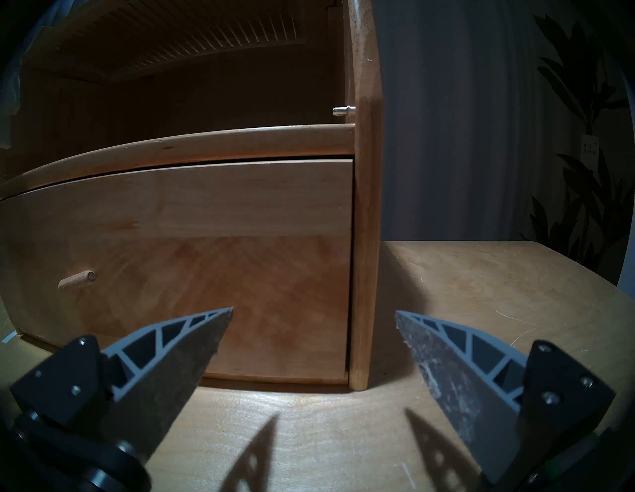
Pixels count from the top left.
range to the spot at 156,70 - 30.7 centimeters.
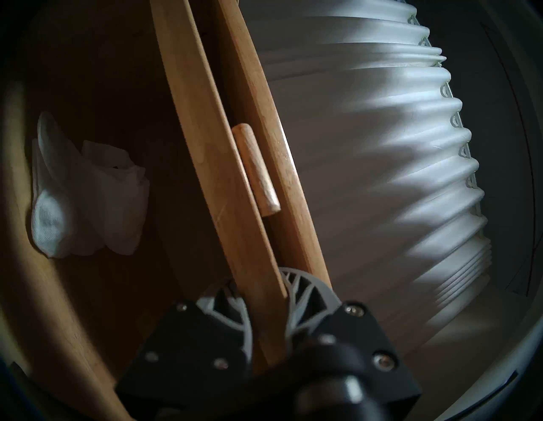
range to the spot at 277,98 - 95.8 centimeters.
